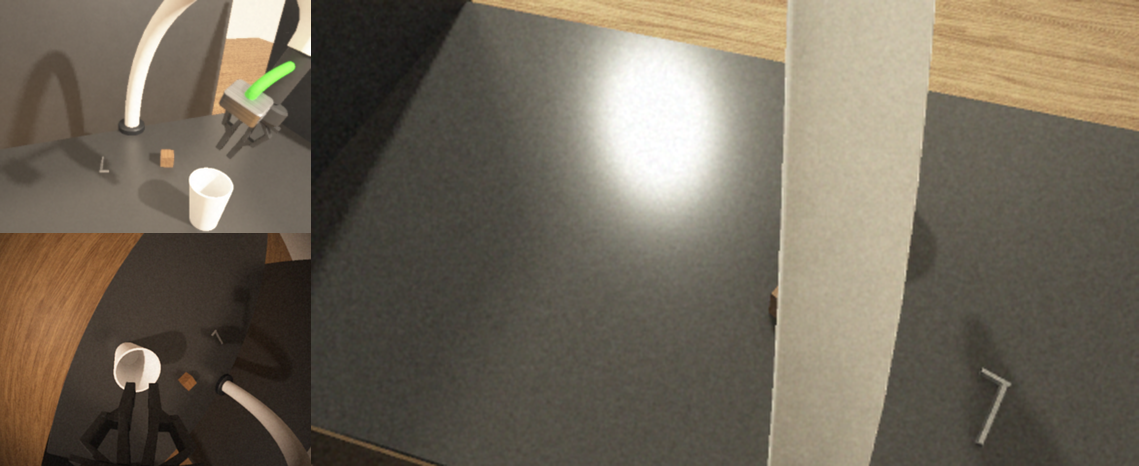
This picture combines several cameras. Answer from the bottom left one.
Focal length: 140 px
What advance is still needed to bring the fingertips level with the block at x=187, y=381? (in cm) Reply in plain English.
Approx. 19.9 cm.

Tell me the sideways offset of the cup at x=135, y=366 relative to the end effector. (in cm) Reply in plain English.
It's 2.7 cm left.

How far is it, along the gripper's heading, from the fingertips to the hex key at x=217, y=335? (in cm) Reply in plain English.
29.5 cm from the fingertips.

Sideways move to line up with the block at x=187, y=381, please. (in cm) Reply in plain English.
I'd say 11.9 cm right.

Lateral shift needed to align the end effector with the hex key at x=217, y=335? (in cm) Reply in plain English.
Roughly 23.1 cm right for the hex key at x=217, y=335.

